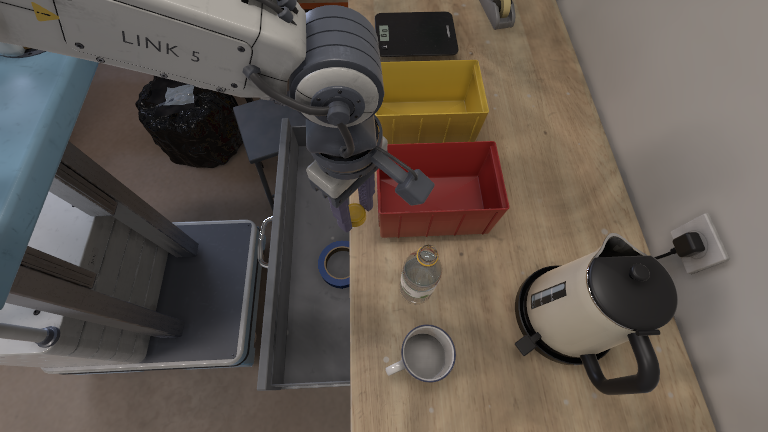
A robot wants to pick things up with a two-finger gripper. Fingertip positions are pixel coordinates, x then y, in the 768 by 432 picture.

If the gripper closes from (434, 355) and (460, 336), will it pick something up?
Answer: Yes

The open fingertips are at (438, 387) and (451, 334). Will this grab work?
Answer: Yes

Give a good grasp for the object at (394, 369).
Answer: [[404, 376], [419, 323]]

